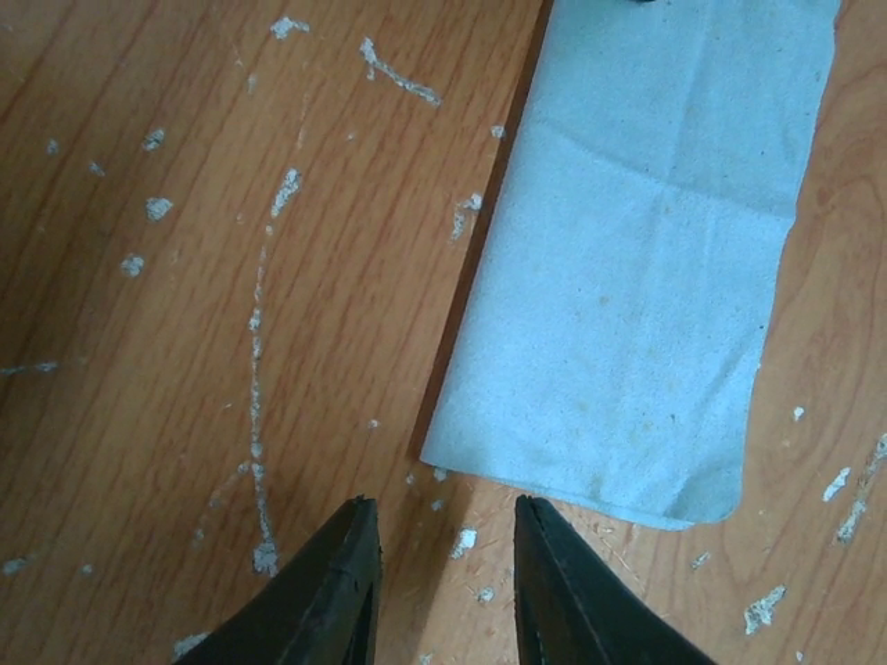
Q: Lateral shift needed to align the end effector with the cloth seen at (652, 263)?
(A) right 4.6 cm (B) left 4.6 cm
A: A
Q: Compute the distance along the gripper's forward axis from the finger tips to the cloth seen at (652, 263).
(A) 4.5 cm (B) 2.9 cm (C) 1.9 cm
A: A
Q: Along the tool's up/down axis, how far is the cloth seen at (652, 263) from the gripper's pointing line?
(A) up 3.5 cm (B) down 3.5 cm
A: A
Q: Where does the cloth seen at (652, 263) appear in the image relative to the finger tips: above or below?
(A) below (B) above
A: B
